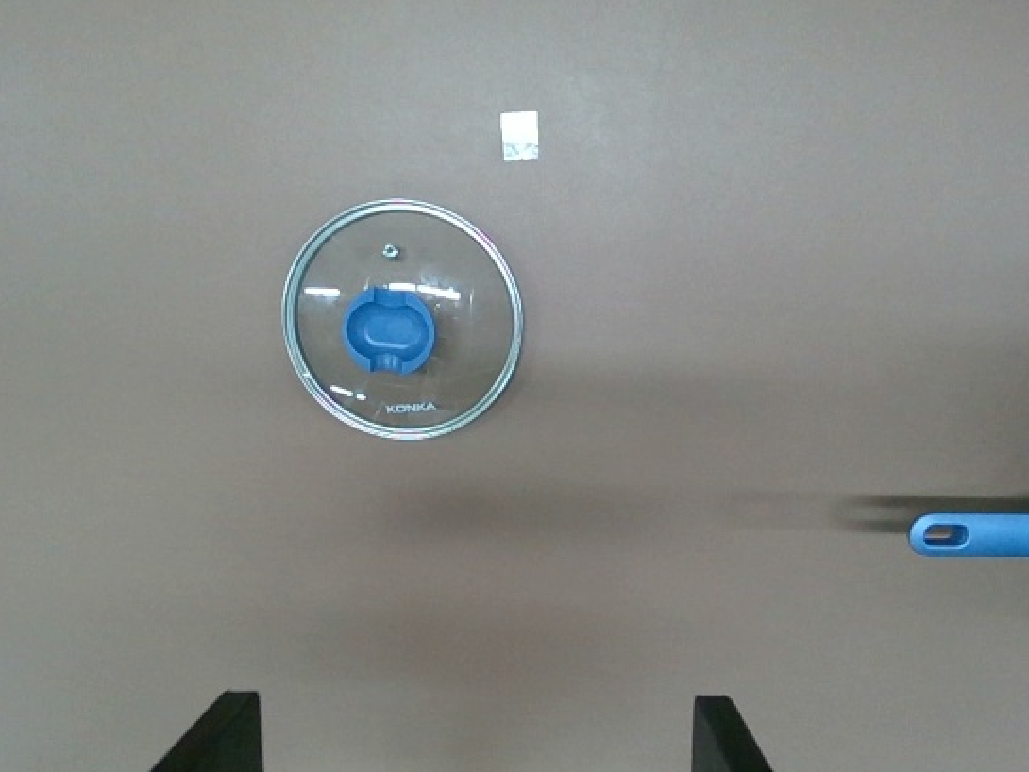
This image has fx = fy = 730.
measured depth of the small white tag (cm):
49.5
the lid depth (cm):
48.8
the lid physical width (cm):
17.1
